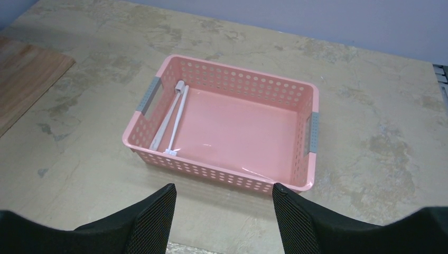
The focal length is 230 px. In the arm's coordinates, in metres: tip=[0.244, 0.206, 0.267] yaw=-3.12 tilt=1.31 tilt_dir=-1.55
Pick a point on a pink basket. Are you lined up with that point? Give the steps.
Pink basket: at (244, 145)
Spot straight below the gripper: (223, 240)
Error right in the image ≈ 0.042 m
Error up in the image ≈ 0.167 m
Image right, in the arm's axes = (cos(yaw), sin(yaw)) = (cos(-3.12), sin(-3.12)) = (-1.000, -0.022)
Image up, in the arm's axes = (-sin(yaw), cos(yaw)) = (0.022, -1.000)
Move = error right * image right + error up * image up = 0.042 * (-1.000, -0.022) + 0.167 * (0.022, -1.000) = (-0.038, -0.168) m
Goal = tip + move = (0.244, 0.206) + (-0.038, -0.168) = (0.206, 0.038) m
Length of the move = sqrt((-0.038)^2 + (-0.168)^2) = 0.172 m
Lined up (within 0.02 m)? 0.172 >= 0.02, so no
